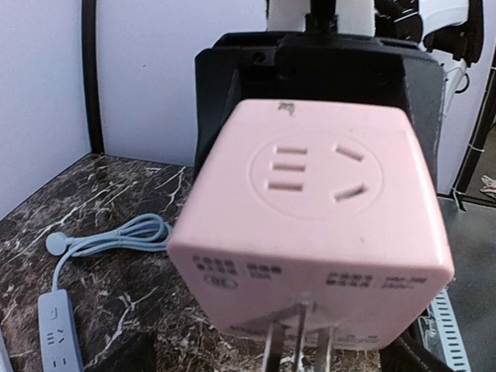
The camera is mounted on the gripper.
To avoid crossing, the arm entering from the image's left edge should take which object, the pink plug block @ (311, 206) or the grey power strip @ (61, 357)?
The grey power strip

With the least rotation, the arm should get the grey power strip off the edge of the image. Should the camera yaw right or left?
Right

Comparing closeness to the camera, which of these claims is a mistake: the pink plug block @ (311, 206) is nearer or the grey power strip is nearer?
The grey power strip is nearer

